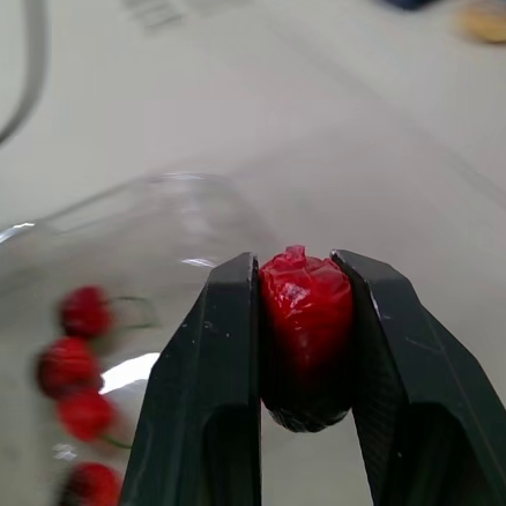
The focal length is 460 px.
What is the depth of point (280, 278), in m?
0.08
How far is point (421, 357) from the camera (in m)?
0.06
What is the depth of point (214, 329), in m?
0.07
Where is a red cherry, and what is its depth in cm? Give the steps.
Location: (84, 312)
Opposite edges: (79, 287), (90, 337)
Apparent size = √((90 - 79)² + (337 - 287)²) = 51 px
True size ≈ 2.9 cm
Distance = focal length · true size / apparent size = 460 · 2.9 / 51 = 26.2 cm
